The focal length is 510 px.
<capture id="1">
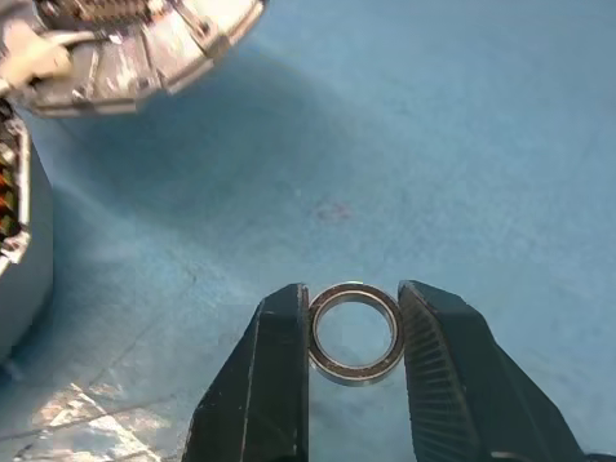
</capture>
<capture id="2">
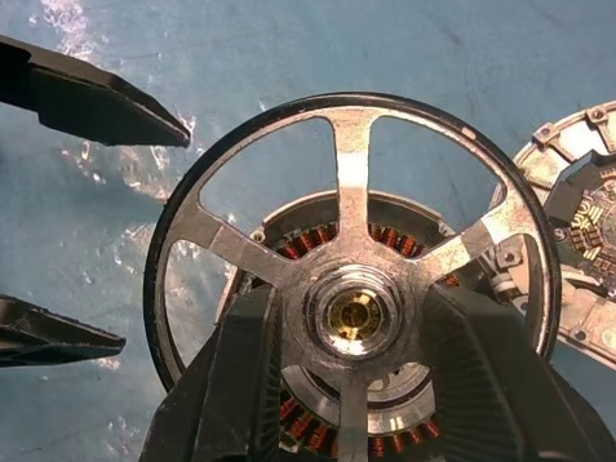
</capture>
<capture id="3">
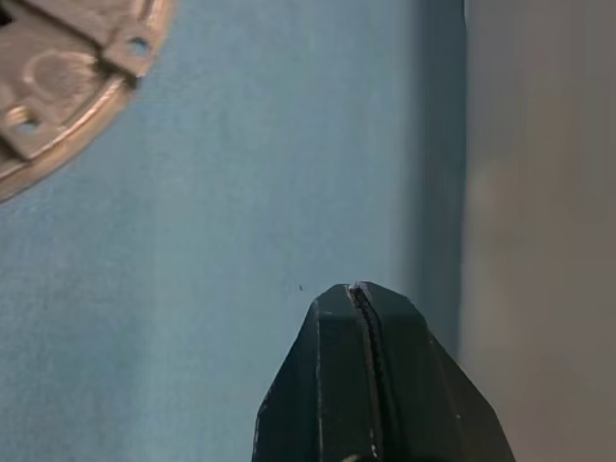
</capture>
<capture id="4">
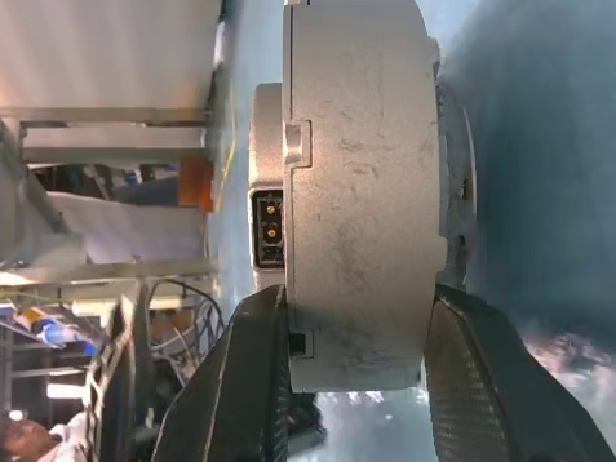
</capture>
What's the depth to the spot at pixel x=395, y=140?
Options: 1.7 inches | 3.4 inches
3.4 inches
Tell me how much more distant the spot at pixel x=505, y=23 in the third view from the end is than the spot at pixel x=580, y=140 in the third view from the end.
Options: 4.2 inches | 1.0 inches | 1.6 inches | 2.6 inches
4.2 inches
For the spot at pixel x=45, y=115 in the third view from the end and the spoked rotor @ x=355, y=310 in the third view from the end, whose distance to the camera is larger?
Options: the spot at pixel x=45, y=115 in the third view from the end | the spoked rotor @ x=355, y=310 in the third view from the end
the spot at pixel x=45, y=115 in the third view from the end
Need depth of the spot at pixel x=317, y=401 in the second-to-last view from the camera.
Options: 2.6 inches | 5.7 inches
2.6 inches
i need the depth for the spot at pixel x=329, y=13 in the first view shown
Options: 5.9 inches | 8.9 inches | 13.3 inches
8.9 inches
